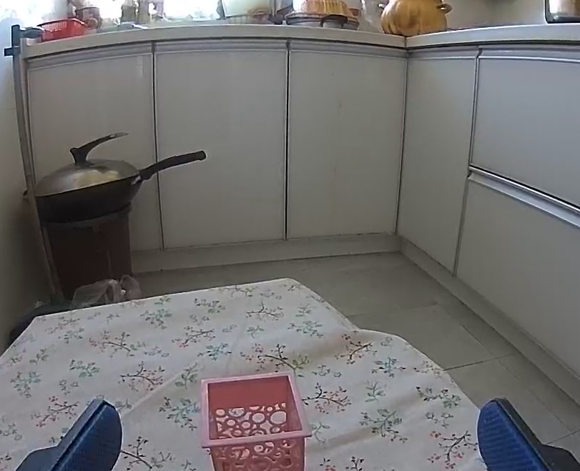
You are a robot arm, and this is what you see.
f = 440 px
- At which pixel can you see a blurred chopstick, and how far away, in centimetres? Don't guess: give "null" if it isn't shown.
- null
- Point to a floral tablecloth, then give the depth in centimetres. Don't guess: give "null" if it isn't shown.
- x=174, y=344, 55 centimeters
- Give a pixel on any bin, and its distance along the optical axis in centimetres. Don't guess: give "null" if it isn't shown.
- x=91, y=251, 105 centimeters
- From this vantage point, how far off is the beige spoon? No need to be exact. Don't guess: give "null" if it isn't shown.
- null
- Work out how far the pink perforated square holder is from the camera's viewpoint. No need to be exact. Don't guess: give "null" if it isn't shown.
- 28 centimeters
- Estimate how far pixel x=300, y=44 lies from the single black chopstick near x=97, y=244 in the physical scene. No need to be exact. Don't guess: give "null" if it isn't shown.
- null
